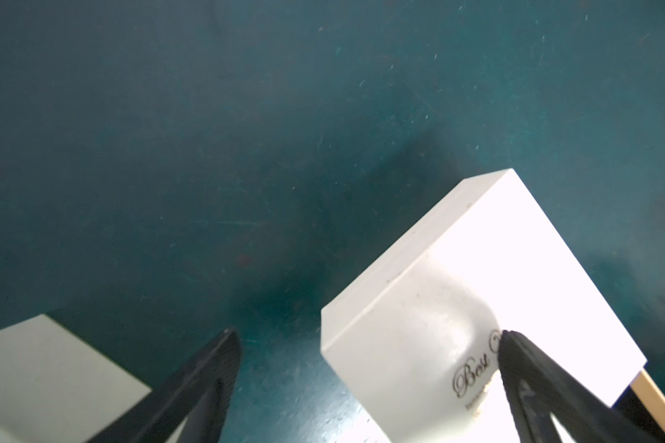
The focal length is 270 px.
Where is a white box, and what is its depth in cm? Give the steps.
Pixel: (482, 270)
Endpoints: (367, 411), (578, 263)
Apparent size = √((578 − 367)² + (411 − 263)²) = 258 px
Physical size ≈ 8.7 cm
Depth = focal length × physical size / apparent size = 270 × 8.7 / 258 = 9.1 cm
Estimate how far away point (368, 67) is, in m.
0.13
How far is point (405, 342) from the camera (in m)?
0.09
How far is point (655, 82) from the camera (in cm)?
15.2
